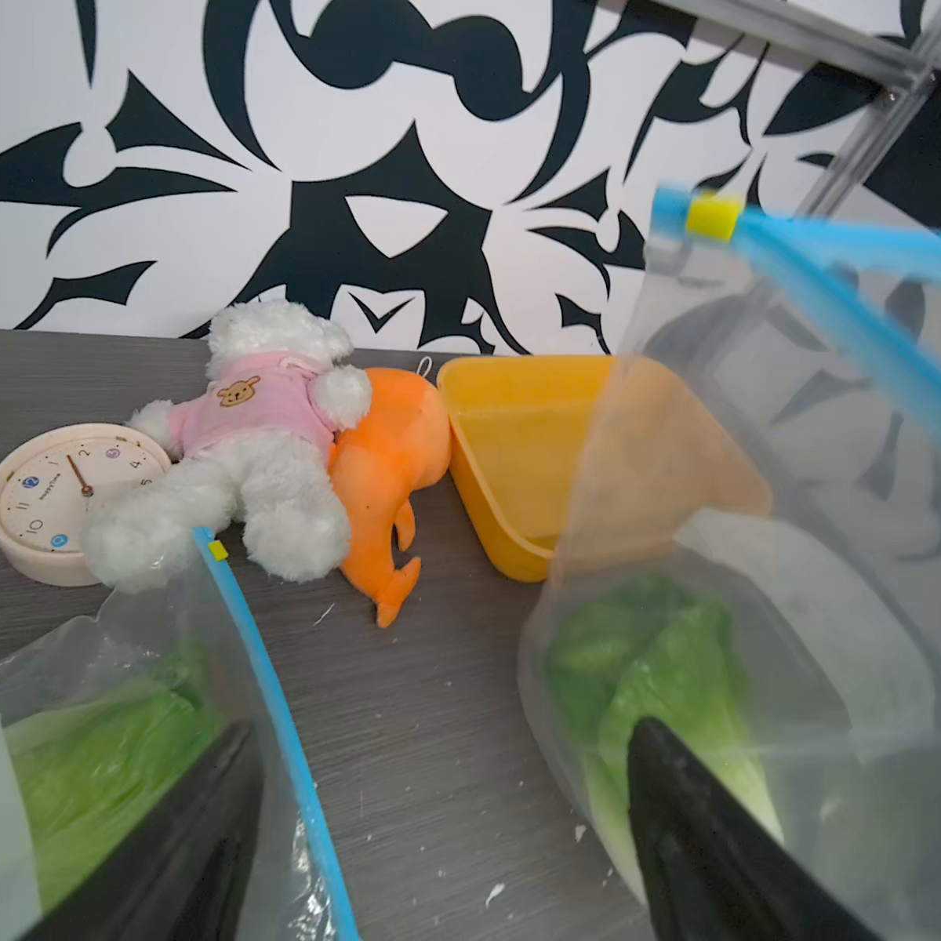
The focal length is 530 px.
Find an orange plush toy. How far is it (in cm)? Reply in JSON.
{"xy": [392, 452], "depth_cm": 45.7}
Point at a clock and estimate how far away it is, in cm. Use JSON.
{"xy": [78, 465], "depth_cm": 41.6}
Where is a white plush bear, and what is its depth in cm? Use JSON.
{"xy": [245, 439], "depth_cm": 41.0}
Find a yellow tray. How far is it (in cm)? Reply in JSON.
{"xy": [517, 403], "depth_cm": 65.0}
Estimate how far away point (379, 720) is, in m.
0.387
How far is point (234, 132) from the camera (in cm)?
47.5
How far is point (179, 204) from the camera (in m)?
0.502
